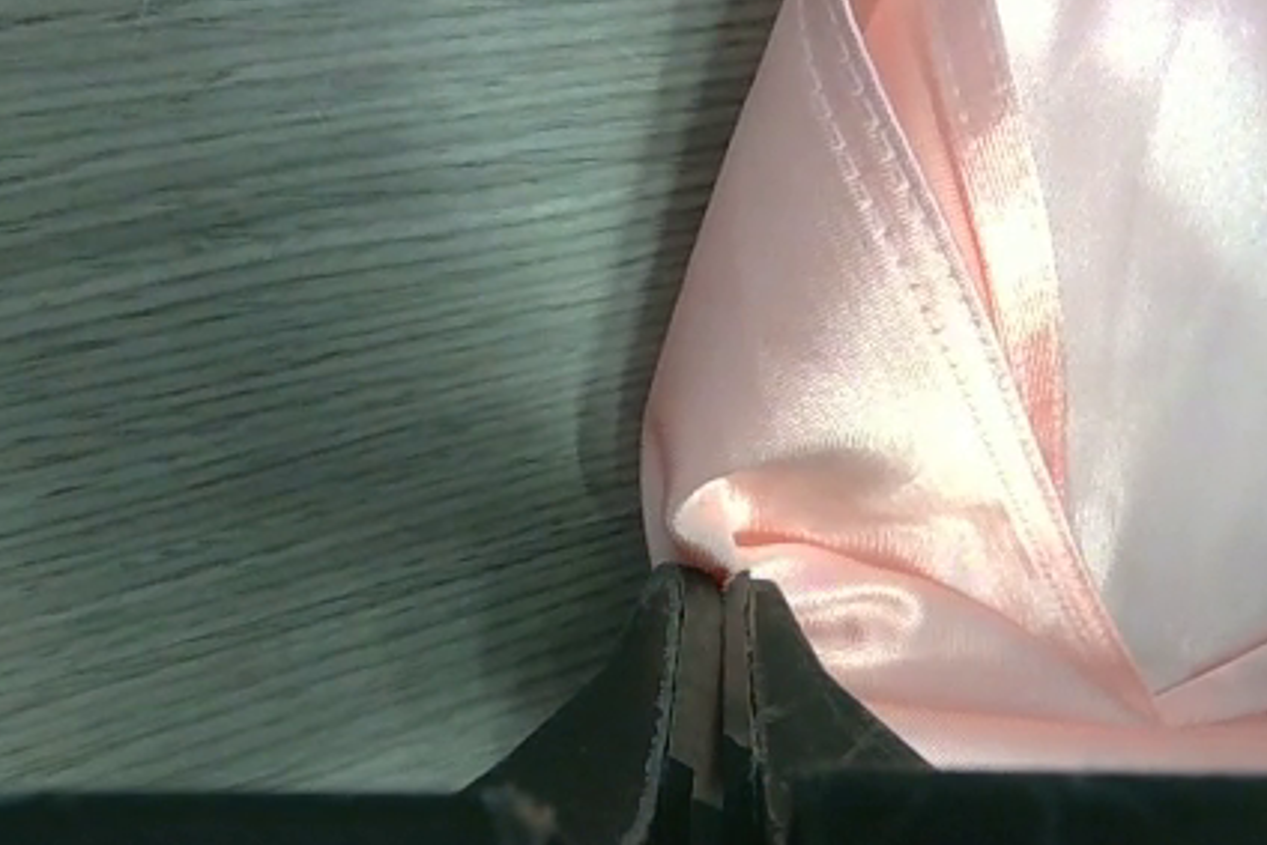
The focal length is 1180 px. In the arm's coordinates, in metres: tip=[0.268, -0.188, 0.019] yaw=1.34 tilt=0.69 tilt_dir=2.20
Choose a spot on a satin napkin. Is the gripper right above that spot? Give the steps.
Satin napkin: at (1163, 371)
Spot straight below the gripper: (693, 576)
Offset right in the image: about 0.082 m
Offset up in the image: about 0.016 m
Image right, in the arm's axes = (cos(yaw), sin(yaw)) = (cos(1.34), sin(1.34)) = (0.229, 0.973)
Image up, in the arm's axes = (-sin(yaw), cos(yaw)) = (-0.973, 0.229)
Move = offset right * image right + offset up * image up = 0.082 * (0.229, 0.973) + 0.016 * (-0.973, 0.229) = (0.003, 0.083) m
Goal = tip + move = (0.268, -0.188) + (0.003, 0.083) = (0.271, -0.105) m
Length of the move = sqrt(0.003^2 + 0.083^2) = 0.083 m
Lined up (within 0.02 m)? 0.083 >= 0.02, so no
